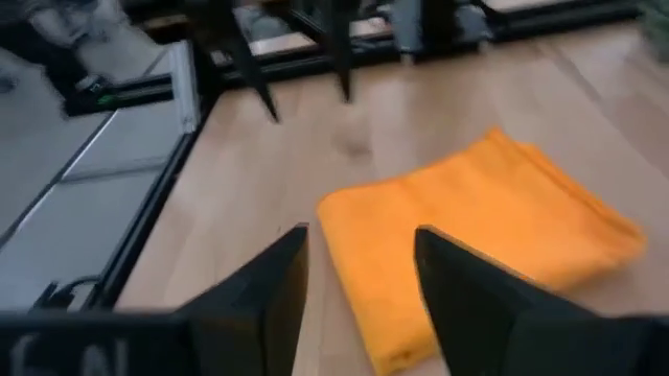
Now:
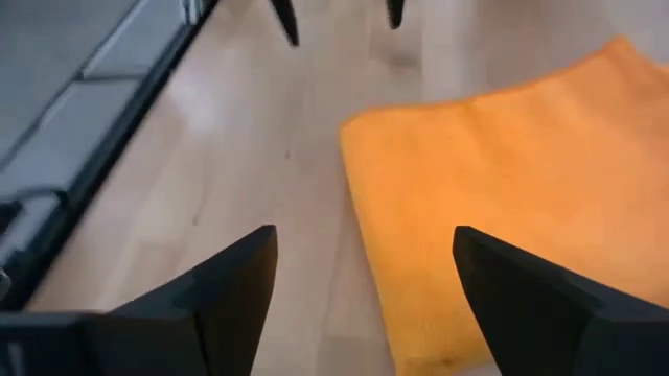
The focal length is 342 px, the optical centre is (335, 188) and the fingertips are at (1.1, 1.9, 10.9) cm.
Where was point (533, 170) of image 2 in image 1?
[451, 220]
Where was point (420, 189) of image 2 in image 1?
[378, 241]
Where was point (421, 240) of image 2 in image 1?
[382, 276]
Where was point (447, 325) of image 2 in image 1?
[406, 328]
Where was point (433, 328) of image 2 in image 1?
[395, 332]
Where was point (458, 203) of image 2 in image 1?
[404, 248]
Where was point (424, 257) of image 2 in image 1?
[385, 286]
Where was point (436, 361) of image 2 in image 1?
[398, 355]
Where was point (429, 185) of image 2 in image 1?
[383, 238]
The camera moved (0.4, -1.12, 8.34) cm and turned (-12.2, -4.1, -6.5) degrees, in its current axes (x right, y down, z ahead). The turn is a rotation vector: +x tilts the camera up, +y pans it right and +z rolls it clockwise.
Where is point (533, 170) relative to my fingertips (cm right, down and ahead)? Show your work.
Match in image 1: (451, 220)
Lens distortion: small
Without the rotation = (451, 220) rotated by (12.2, 4.1, 6.5) degrees = (479, 162)
Disparity in x = 479 - 533 = -54 px
Pixels from centre = 479 - 335 = 144 px
Depth = (focal length * move right - pixels from centre * move ahead) / disparity = (342 * 0.4 - 144 * 8.34) / (-54) = (136.8 - 1200.96) / (-54) = -1064.16 / (-54) = 19.7 cm
Right of the camera ≈ 11.6 cm
Down from the camera ≈ -1.0 cm
From the fingertips = (right, down, depth) - fingertips = (11.6, -1.0, 19.7) - (1.1, 1.9, 10.9) = (10.5, -2.9, 8.8) cm
Is that point where the fingertips would close? no
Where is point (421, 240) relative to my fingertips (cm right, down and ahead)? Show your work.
Match in image 1: (382, 276)
Lens distortion: small
Without the rotation = (382, 276) rotated by (12.2, 4.1, 6.5) degrees = (399, 208)
Disparity in y = 208 - 240 = -32 px
Pixels from centre = 208 - 188 = 20 px
Depth = (focal length * move down - pixels from centre * move ahead) / disparity = (342 * (-1.12) - 20 * 8.34) / (-32) = (-383.04 - 166.8) / (-32) = -549.84 / (-32) = 17.2 cm
Right of the camera = (x - centre x) * depth / focal length = (421 - 335) * 17.2 / 342 = 4.3 cm
Down from the camera = (y - centre y) * depth / focal length = (240 - 188) * 17.2 / 342 = 2.6 cm
From the fingertips = (right, down, depth) - fingertips = (4.3, 2.6, 17.2) - (1.1, 1.9, 10.9) = (3.2, 0.7, 6.3) cm
Is that point where the fingertips would close? no
